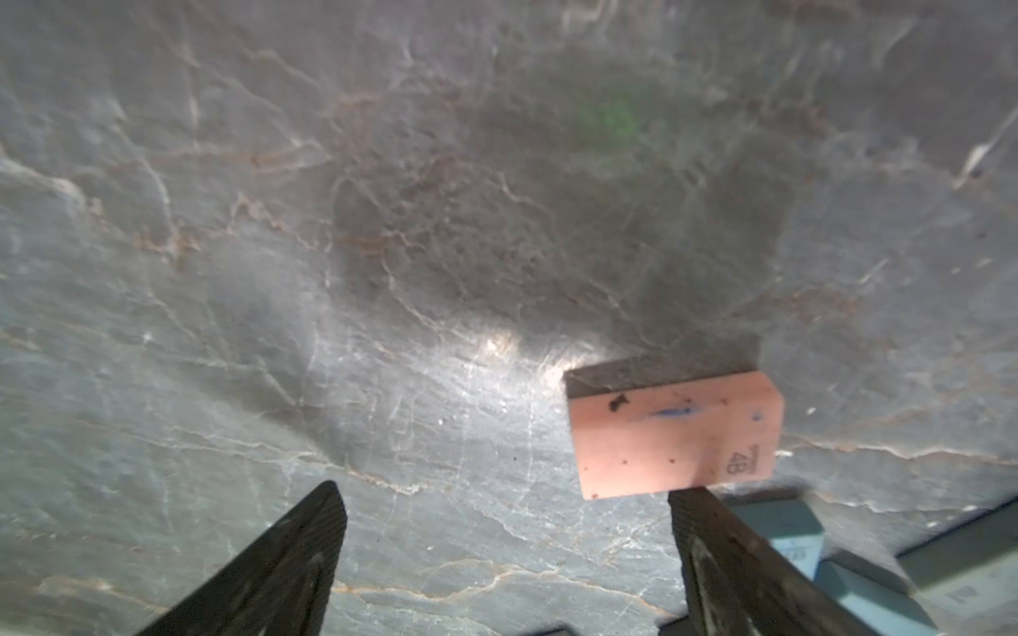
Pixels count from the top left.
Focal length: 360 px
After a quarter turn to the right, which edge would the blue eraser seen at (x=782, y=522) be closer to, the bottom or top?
bottom
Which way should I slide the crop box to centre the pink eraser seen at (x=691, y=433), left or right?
right
